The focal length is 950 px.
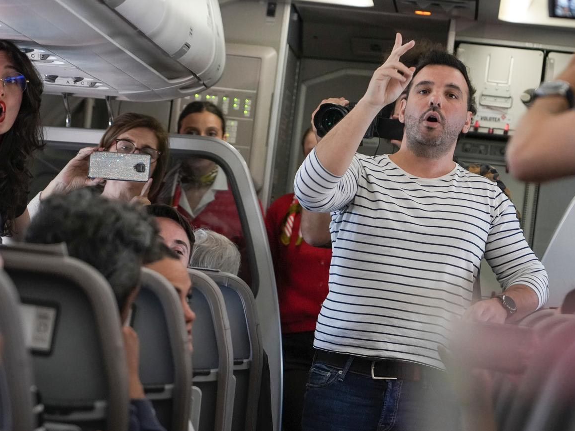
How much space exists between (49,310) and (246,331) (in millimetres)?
1929

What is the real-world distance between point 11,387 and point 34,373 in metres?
0.34

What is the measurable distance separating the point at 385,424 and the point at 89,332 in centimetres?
145

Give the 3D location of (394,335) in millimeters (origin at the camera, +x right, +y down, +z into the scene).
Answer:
(327, 368, 2896)

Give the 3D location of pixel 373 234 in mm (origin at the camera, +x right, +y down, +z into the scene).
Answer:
(270, 59, 2961)

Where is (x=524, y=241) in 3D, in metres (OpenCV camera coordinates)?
(0.79, 0.09, 3.14)

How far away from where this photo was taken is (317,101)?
8.09 meters

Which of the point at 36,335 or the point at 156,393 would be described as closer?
the point at 36,335

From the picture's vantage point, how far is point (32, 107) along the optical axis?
3.35 metres

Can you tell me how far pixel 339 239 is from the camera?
10.0ft

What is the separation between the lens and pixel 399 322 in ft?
9.52

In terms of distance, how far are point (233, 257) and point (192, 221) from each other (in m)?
0.66

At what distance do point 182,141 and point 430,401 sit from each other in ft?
6.42

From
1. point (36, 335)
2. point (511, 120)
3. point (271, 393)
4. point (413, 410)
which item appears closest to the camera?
point (36, 335)

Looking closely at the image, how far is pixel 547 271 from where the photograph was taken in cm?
356

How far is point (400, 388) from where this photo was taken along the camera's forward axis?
2.88 m

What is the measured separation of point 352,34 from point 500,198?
4.74m

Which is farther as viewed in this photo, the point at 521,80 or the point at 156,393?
the point at 521,80

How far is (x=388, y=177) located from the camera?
10.0ft

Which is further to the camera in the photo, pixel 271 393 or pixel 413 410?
pixel 271 393

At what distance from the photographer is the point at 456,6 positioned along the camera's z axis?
6.42m

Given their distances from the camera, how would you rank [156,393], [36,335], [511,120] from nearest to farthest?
1. [36,335]
2. [156,393]
3. [511,120]

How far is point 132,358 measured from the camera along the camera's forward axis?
1916 mm
